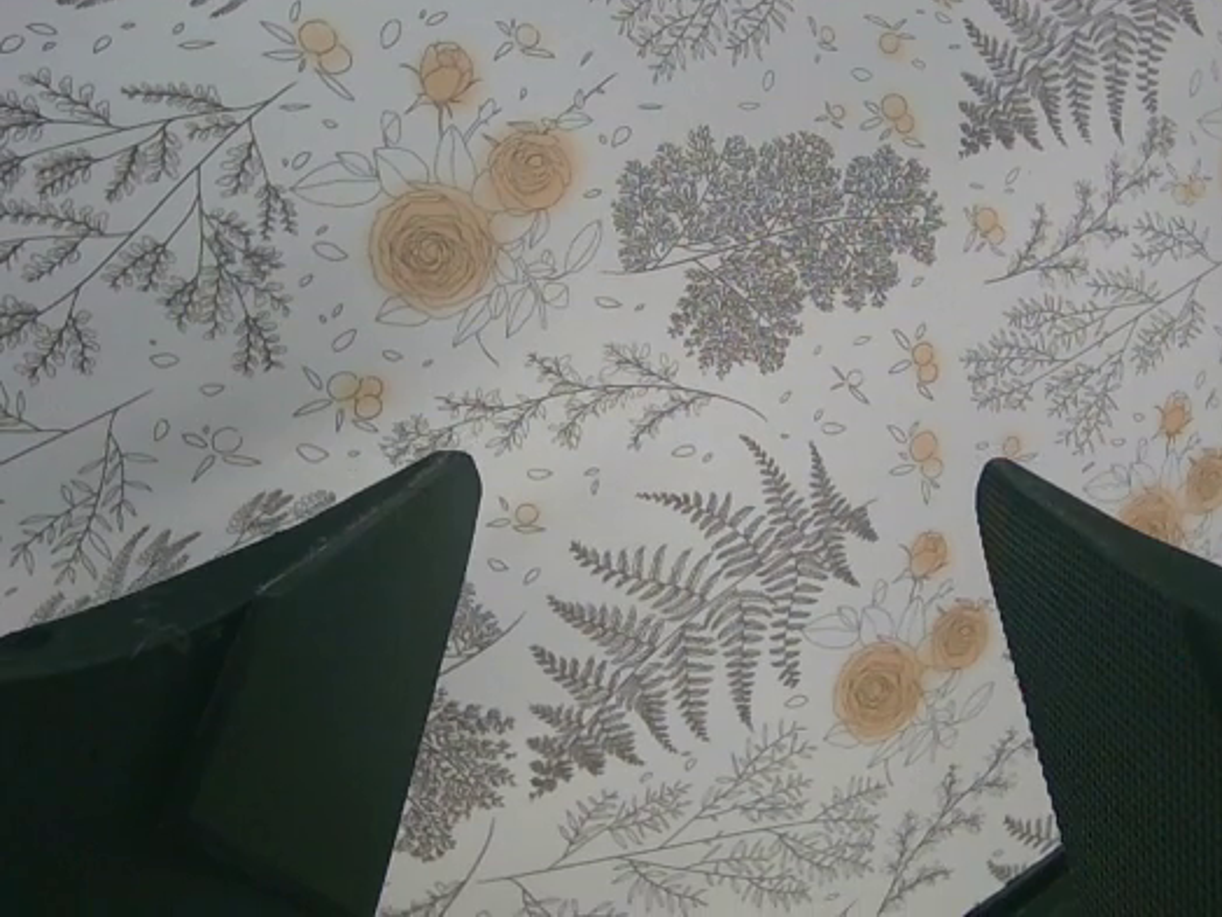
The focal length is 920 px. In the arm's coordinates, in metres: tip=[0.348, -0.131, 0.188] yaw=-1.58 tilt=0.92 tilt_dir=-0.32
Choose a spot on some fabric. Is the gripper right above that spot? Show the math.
Fabric: pixel (738, 169)
Where the gripper would land: (533, 410)
Error right in the image ≈ 0.072 m
Error up in the image ≈ 0.086 m
Image right, in the arm's axes = (cos(yaw), sin(yaw)) = (cos(-1.58), sin(-1.58)) = (-0.009, -1.000)
Image up, in the arm's axes = (-sin(yaw), cos(yaw)) = (1.000, -0.009)
Move = error right × image right + error up × image up = 0.072 × (-0.009, -1.000) + 0.086 × (1.000, -0.009) = (0.085, -0.073) m
Goal = tip + move = (0.348, -0.131) + (0.085, -0.073) = (0.433, -0.204) m
Length of the move = √(0.085² + (-0.073)²) = 0.112 m
Lined up (within 0.02 m)? 0.112 ≥ 0.02, so no
